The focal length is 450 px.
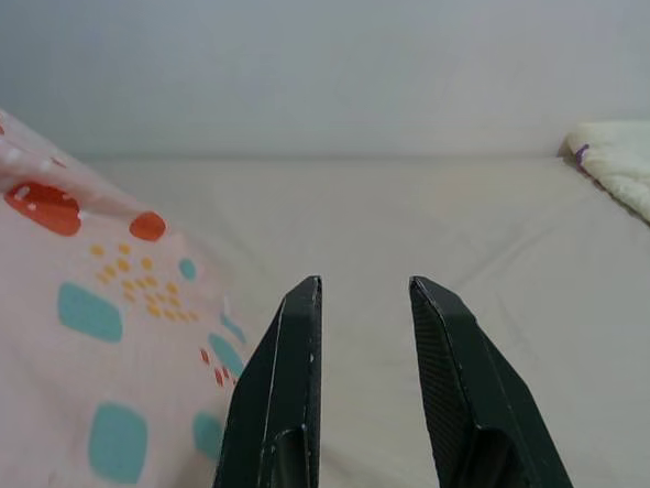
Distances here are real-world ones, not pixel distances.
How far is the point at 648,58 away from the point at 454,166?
1.418 feet

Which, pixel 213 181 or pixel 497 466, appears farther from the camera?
pixel 213 181

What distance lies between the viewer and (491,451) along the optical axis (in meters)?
0.069

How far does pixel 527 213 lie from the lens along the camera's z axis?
0.792 m

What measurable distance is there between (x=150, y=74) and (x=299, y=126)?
0.289 metres

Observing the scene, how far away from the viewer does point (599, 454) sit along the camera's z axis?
17.32 inches

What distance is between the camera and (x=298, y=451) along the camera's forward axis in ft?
0.230

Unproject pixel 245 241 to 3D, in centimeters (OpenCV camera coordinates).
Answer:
(-12.0, -0.4, 67.9)

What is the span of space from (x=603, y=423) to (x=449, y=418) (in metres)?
0.498

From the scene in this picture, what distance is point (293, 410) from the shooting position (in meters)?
0.071

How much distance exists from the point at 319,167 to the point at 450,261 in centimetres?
33.2

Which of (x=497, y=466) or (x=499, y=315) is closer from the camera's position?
(x=497, y=466)

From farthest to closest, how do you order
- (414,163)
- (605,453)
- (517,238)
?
(414,163)
(517,238)
(605,453)

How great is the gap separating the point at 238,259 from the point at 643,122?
900 millimetres

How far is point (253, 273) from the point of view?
618 millimetres

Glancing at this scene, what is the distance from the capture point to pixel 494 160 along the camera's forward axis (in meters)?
0.935

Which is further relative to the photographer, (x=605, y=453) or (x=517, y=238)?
(x=517, y=238)

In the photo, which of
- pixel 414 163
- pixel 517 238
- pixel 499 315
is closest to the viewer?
pixel 499 315

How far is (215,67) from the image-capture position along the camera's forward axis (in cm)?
80.5

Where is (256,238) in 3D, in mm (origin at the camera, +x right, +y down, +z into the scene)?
(-105, -9, 690)

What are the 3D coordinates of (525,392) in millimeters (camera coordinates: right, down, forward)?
(33, 24, 73)

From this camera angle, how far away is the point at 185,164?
0.850 meters
